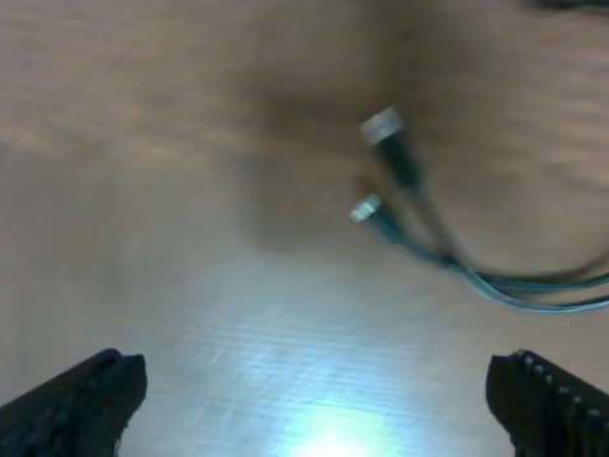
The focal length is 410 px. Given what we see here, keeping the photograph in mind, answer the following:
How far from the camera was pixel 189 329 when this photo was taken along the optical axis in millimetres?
214

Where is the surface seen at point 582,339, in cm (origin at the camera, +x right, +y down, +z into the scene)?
(14.3, 5.7, 20.5)

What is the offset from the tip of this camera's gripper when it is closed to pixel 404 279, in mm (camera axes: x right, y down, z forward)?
(48, -8, 114)

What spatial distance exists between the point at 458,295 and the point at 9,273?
0.763 ft

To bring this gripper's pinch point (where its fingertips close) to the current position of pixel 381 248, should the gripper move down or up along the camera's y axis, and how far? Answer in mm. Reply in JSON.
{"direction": "up", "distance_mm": 24}

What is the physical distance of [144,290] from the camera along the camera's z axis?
0.215 metres

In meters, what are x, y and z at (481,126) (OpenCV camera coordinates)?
(0.091, -0.052, 0.207)

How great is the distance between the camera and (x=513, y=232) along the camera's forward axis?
0.677 ft

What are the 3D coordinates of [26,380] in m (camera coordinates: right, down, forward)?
(-0.145, 0.079, 0.217)

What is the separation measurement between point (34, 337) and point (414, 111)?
228mm

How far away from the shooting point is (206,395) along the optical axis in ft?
0.700

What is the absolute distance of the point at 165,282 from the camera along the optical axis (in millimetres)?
214

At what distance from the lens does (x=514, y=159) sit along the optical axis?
0.677ft

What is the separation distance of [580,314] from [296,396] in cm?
15.2

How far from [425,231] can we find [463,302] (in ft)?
0.135

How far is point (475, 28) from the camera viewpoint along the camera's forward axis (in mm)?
207

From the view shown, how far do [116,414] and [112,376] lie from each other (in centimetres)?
1.0

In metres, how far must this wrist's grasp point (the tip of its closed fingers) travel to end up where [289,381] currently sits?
0.125

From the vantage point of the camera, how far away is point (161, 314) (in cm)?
21.4

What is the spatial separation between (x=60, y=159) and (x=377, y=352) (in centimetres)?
19.1

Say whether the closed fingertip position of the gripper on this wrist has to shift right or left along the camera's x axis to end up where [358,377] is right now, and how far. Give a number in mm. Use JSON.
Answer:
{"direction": "right", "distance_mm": 25}

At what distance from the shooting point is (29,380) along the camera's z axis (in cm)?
21.7
